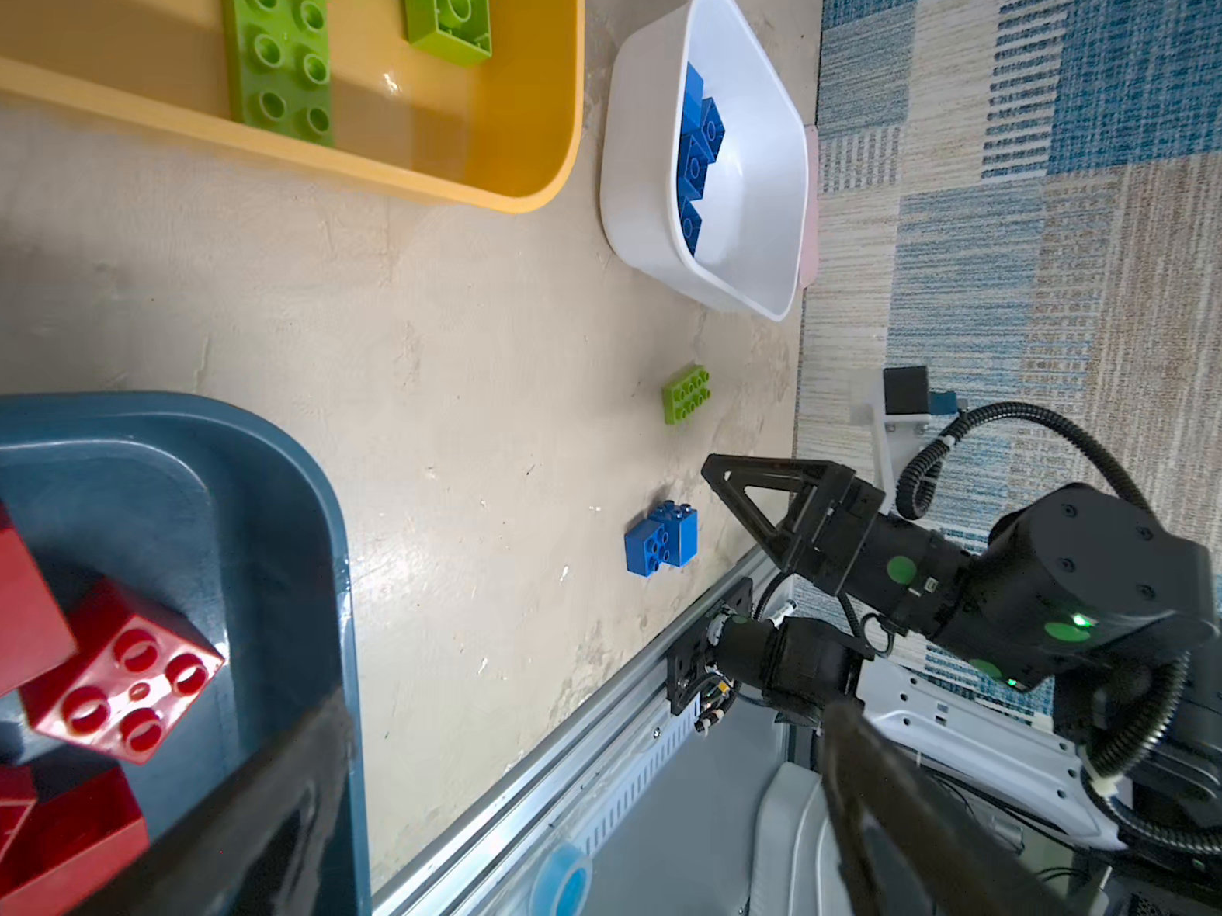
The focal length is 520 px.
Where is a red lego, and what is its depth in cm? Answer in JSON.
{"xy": [114, 697], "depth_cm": 14.5}
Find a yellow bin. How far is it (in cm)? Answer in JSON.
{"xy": [456, 134], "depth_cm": 25.0}
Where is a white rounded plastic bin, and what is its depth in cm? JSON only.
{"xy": [735, 219], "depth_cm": 48.5}
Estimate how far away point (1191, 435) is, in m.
0.537
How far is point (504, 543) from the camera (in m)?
0.302
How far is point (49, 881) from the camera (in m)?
0.142
